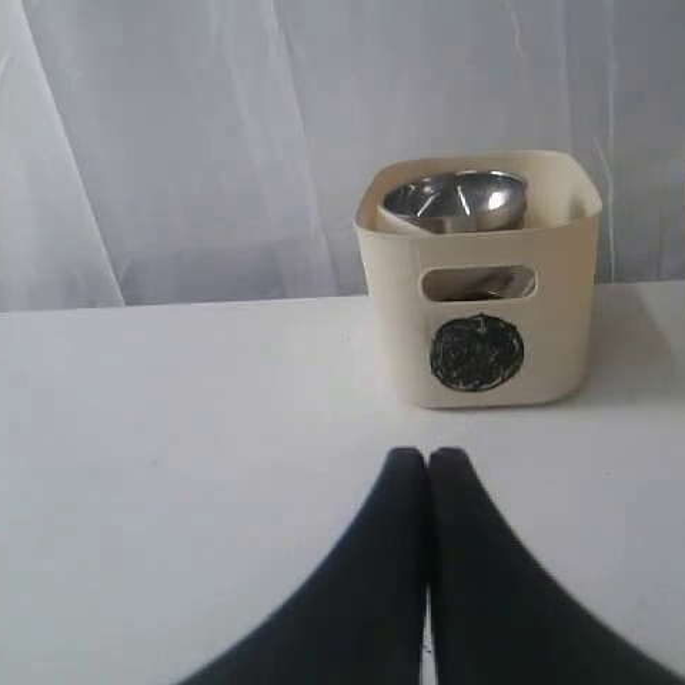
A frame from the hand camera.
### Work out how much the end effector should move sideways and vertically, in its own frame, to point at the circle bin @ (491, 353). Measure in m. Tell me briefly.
It's 0.050m to the right and 0.129m down.

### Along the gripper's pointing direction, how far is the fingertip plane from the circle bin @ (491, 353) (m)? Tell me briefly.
Looks like 0.351m.

